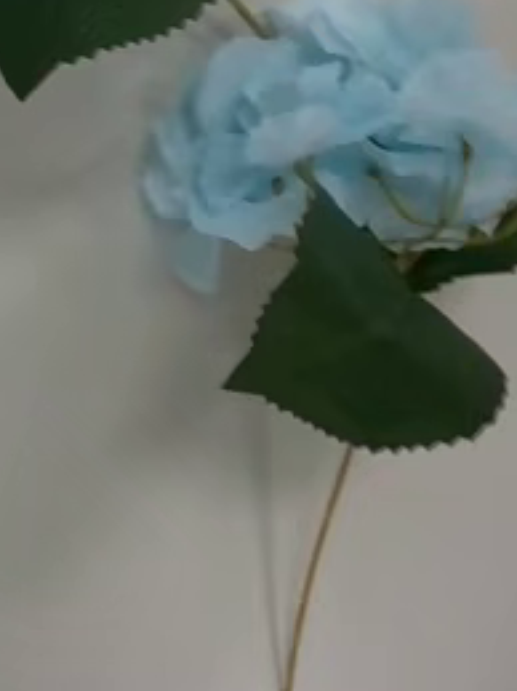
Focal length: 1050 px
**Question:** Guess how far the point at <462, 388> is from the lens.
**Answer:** Roughly 287 millimeters.

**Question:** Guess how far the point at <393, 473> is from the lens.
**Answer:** Roughly 442 millimeters.

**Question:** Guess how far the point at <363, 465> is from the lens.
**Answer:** Roughly 428 millimeters.

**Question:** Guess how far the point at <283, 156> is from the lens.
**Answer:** Roughly 302 millimeters.

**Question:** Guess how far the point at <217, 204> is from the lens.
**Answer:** Roughly 314 millimeters.

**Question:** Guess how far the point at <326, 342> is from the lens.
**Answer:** Roughly 272 millimeters.

